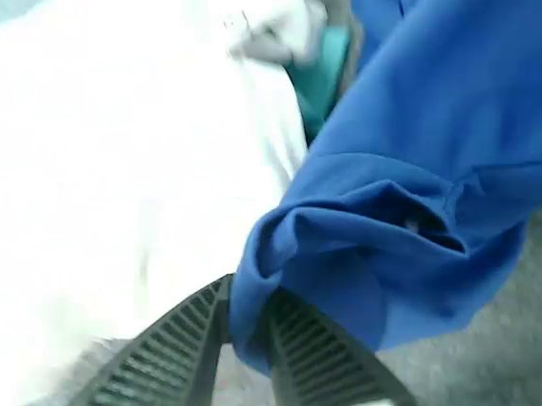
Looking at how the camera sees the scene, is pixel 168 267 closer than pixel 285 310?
No

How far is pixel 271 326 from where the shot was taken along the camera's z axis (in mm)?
108

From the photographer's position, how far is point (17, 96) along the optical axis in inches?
7.64

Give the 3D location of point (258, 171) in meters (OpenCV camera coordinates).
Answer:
(-0.006, -0.015, 0.201)

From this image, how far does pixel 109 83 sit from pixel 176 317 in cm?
12.7

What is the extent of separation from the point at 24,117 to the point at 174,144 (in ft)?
0.219

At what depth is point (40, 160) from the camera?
0.191 metres

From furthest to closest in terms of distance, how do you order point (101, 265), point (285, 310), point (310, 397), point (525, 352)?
point (525, 352) → point (101, 265) → point (285, 310) → point (310, 397)

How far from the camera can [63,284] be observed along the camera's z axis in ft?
0.611

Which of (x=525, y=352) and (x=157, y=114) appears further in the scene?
(x=525, y=352)

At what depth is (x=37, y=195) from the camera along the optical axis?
18.8cm

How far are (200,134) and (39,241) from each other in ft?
0.271

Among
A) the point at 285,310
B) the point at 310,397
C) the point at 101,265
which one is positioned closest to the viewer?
the point at 310,397

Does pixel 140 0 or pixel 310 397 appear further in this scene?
pixel 140 0

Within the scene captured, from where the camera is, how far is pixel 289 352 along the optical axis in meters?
0.098

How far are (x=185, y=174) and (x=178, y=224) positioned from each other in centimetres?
2.3

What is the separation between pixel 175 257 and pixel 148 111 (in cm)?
6.7

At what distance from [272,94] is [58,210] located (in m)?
0.108

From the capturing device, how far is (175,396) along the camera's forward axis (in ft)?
0.270

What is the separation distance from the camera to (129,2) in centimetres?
19.6

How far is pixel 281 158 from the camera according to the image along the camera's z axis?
8.18 inches

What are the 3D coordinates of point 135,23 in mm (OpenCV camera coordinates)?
(-60, -80, 195)

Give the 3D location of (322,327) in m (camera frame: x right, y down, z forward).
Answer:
(0.013, 0.031, 0.106)
